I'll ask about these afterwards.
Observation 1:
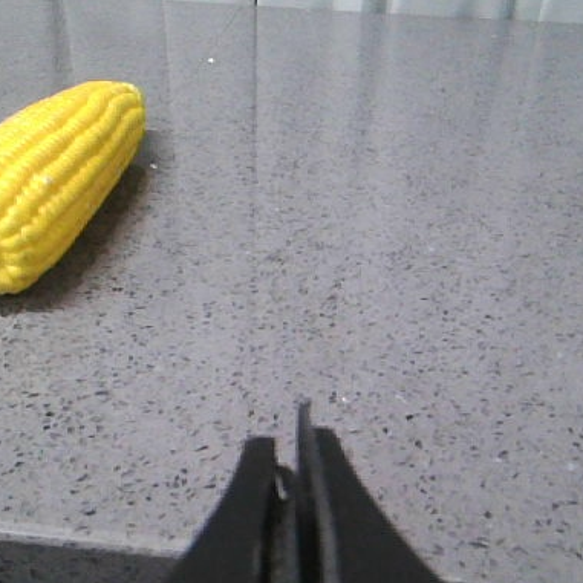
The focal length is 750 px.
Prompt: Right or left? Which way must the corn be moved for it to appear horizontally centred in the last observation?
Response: right

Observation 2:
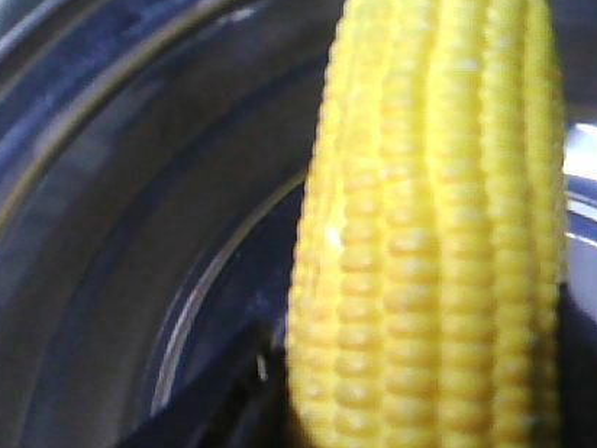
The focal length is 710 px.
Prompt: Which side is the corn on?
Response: right

